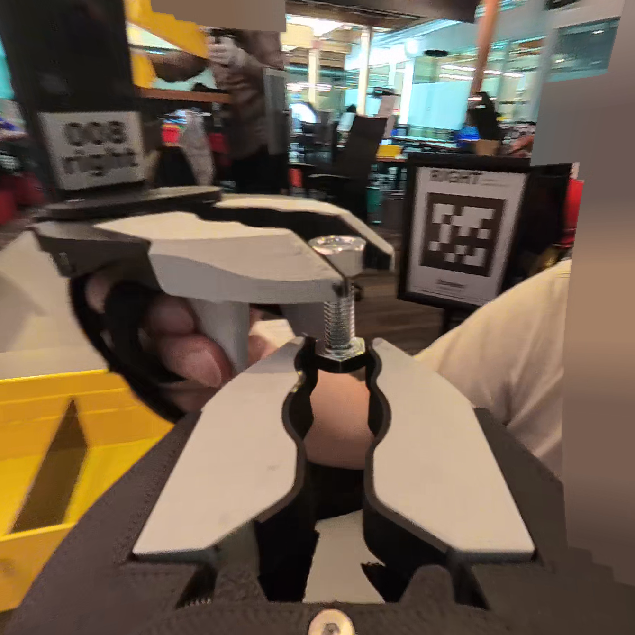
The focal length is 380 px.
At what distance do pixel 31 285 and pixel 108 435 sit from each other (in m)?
0.73

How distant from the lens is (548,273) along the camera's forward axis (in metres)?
0.34

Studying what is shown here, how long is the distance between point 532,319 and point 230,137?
6.566 ft

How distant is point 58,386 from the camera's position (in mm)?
437

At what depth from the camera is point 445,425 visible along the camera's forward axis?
0.08 m

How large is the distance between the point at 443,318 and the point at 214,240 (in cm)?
84.2

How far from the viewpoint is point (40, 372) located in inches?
24.57

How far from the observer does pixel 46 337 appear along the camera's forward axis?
2.568 ft

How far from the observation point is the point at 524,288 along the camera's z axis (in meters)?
0.34

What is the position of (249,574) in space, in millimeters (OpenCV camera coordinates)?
(-10, 41, 56)

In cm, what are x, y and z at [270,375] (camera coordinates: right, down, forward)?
(-1.2, 1.7, 10.6)

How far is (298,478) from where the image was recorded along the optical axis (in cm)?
7.2

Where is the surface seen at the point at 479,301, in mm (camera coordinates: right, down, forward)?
(356, -25, 813)

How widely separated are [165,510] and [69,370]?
668mm

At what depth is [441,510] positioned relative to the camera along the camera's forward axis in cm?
6.4

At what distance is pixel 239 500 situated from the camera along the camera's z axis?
0.07m
